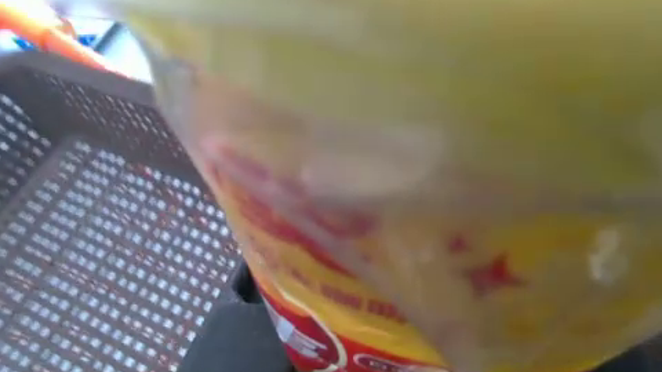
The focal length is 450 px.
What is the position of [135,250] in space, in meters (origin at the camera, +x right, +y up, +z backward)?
(-0.141, -0.047, -0.336)

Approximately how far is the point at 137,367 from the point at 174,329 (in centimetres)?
3.1

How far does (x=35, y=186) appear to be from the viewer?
0.371 meters

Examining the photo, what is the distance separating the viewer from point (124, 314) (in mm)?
316

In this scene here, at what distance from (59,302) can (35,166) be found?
0.387 ft

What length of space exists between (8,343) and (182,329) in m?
0.126

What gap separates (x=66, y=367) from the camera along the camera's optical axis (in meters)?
0.306

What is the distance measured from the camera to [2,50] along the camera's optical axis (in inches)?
14.28

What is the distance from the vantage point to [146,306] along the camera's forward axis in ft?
1.037

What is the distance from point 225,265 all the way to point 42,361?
13.6 cm

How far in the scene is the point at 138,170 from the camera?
0.359 meters

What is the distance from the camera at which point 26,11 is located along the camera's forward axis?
1.156 ft

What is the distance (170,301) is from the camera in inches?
12.38

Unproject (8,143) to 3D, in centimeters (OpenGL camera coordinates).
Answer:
(-25.5, 3.3, -37.4)

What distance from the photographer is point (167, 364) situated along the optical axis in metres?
0.295

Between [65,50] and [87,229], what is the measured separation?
5.26 inches

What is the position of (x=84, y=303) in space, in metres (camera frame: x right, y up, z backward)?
(-0.172, -0.083, -0.326)

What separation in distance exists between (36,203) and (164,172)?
106mm
